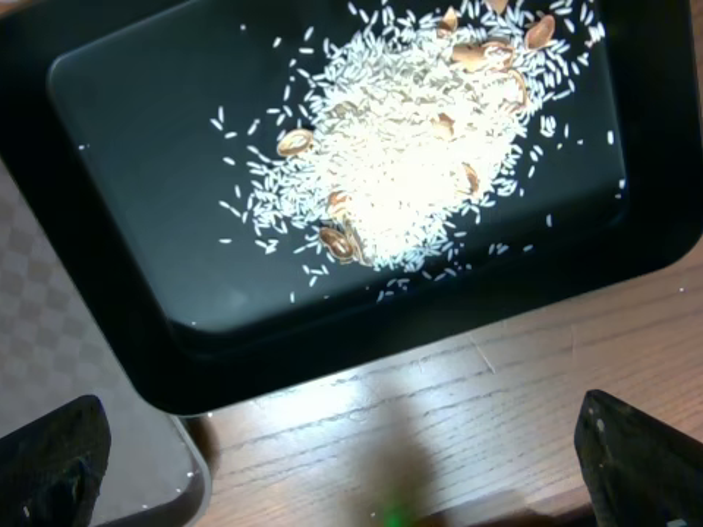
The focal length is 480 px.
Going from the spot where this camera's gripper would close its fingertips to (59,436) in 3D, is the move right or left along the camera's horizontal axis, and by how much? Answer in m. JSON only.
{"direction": "left", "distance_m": 0.045}

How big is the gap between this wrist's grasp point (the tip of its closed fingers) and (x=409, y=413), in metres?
0.202

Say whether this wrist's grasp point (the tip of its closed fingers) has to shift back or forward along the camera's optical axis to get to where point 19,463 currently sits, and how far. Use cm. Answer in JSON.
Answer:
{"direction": "back", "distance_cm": 2.7}

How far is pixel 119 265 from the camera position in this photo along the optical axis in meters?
0.237

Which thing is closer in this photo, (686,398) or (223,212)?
(223,212)

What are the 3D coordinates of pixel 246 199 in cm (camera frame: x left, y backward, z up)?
(5.2, -23.5, 3.2)

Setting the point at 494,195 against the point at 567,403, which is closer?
the point at 494,195

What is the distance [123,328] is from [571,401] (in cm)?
25.5

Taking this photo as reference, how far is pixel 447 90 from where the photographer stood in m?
0.220

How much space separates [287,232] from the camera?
24.2 cm

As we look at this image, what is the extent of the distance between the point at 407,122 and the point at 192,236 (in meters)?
0.121

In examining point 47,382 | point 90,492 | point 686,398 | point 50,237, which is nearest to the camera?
point 90,492

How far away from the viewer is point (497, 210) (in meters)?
0.242

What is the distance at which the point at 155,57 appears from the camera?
212 mm

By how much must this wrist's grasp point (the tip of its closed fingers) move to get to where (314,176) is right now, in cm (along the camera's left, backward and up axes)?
(1.4, -13.7, 7.7)

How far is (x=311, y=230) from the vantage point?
0.793 ft

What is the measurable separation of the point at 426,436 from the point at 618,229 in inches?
6.28

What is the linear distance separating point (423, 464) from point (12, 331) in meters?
0.253

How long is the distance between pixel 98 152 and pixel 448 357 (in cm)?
21.4

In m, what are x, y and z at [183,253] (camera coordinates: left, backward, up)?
(0.087, -0.244, 0.005)

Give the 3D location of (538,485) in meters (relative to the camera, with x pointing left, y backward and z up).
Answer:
(-0.119, -0.308, -0.142)

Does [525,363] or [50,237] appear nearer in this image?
[50,237]

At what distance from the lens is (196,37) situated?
21.0cm

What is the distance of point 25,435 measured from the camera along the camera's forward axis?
0.236 ft

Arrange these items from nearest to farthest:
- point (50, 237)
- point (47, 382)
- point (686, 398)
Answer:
point (50, 237)
point (47, 382)
point (686, 398)

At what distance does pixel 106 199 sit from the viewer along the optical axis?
23.3 cm

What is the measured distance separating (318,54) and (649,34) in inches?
5.50
